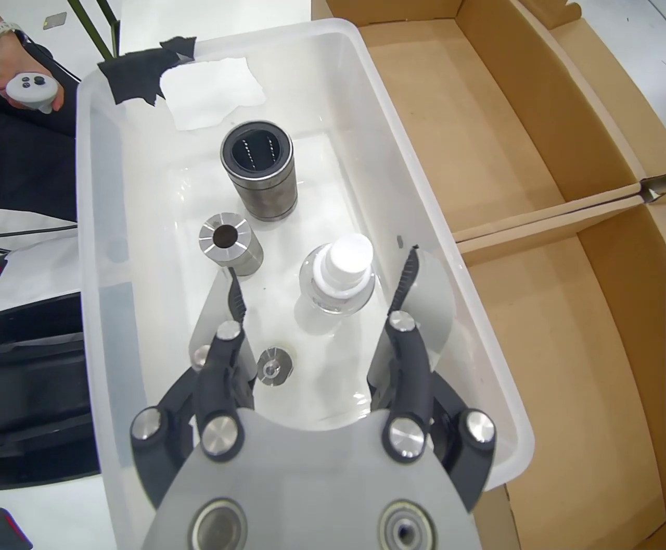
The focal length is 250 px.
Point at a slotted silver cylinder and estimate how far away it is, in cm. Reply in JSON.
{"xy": [228, 242], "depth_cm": 18.2}
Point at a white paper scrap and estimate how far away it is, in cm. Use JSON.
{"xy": [213, 93], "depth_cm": 18.9}
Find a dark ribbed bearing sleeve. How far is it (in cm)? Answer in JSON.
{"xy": [263, 174], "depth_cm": 16.9}
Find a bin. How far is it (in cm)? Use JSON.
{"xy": [426, 208], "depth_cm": 13.8}
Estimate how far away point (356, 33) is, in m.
0.169
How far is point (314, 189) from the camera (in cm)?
24.4
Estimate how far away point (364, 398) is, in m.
0.200
